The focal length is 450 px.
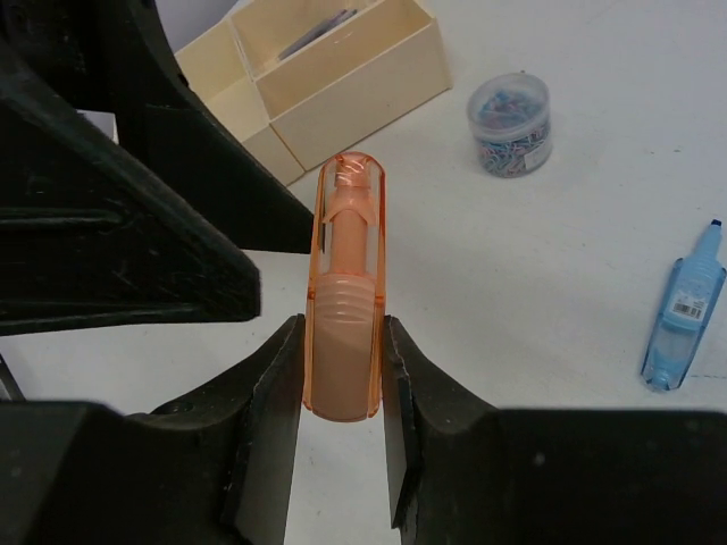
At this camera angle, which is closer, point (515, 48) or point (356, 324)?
point (356, 324)

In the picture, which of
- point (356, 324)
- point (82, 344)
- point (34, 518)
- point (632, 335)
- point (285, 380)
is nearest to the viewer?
point (34, 518)

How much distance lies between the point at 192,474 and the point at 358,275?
0.090m

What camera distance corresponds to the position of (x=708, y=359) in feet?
0.828

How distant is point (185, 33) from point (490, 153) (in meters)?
0.582

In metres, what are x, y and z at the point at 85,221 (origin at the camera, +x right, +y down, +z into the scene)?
(-0.060, -0.012, 0.095)

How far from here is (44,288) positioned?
0.331 feet

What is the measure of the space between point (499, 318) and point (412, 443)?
26.5 centimetres

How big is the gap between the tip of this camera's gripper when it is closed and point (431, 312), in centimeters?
19.0

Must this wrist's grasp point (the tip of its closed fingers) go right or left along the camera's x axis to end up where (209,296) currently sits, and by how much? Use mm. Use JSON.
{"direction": "left", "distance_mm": 30}

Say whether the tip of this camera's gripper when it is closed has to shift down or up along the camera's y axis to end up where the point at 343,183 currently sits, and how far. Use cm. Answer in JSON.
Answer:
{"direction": "up", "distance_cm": 4.5}

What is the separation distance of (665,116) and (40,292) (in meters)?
0.398

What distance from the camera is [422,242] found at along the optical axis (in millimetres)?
361

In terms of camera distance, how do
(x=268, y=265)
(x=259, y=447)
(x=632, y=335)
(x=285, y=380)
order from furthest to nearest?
(x=268, y=265) → (x=632, y=335) → (x=285, y=380) → (x=259, y=447)

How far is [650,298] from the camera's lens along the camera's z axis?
0.278m

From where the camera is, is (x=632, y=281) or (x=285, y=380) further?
(x=632, y=281)

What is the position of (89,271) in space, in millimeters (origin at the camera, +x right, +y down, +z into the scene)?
(-62, -2, 100)

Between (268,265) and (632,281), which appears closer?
(632,281)

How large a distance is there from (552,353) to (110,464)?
0.945 ft

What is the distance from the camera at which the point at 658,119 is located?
331 mm

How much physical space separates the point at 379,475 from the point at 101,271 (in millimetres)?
242

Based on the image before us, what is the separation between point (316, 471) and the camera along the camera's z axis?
1.013ft

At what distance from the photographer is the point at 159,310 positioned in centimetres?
10.3

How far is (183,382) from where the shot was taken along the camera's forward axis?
38.9 cm

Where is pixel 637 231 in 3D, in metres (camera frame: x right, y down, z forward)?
(0.186, -0.033, 0.300)

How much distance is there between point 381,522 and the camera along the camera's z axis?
0.912 ft

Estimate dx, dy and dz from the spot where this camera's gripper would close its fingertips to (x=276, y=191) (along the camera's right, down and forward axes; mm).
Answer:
(-26, -49, 17)
